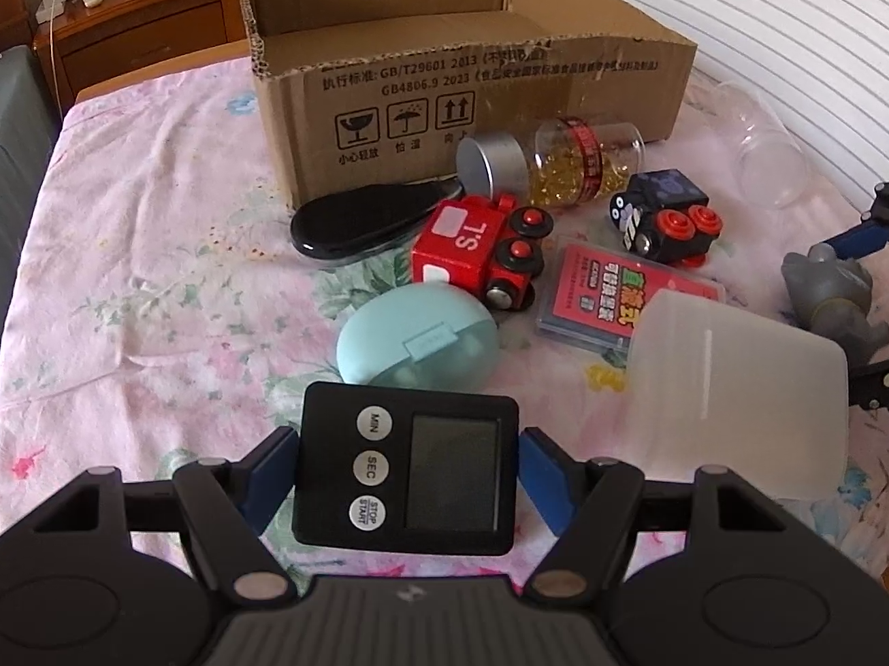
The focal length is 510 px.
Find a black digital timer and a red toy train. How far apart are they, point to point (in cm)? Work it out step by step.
Black digital timer: pixel (406, 472), depth ≈ 13.7 cm
Red toy train: pixel (478, 245), depth ≈ 19.5 cm
Offset in the image plane ≈ 7.7 cm
Depth offset = 19.5 - 13.7 = 5.8 cm
Total distance = √(offset in the image plane² + depth offset²) = √(7.7² + 5.8²) = 9.6 cm
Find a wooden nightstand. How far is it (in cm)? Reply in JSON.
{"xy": [145, 24], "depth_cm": 83.1}
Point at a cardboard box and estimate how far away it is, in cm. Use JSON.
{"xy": [380, 60], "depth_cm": 19.5}
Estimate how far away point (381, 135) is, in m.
0.23
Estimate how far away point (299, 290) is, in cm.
21.6
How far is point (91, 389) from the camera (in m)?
0.18
